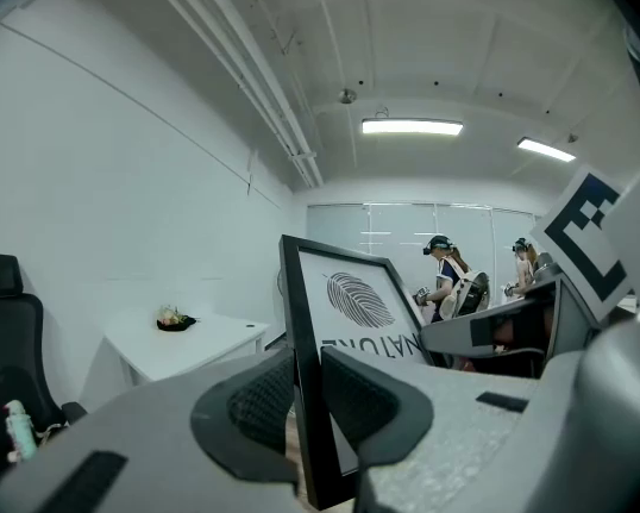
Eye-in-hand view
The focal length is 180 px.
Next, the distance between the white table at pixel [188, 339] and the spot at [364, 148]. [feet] roughly 12.1 ft
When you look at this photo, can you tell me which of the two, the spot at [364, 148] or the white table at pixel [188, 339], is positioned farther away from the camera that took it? The spot at [364, 148] is more distant.
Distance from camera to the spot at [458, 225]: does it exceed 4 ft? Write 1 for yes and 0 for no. 1
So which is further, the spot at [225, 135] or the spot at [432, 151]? It would be the spot at [432, 151].
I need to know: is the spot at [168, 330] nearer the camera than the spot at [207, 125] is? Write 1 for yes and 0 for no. 1
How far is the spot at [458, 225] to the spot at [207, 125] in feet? roughly 12.0 ft
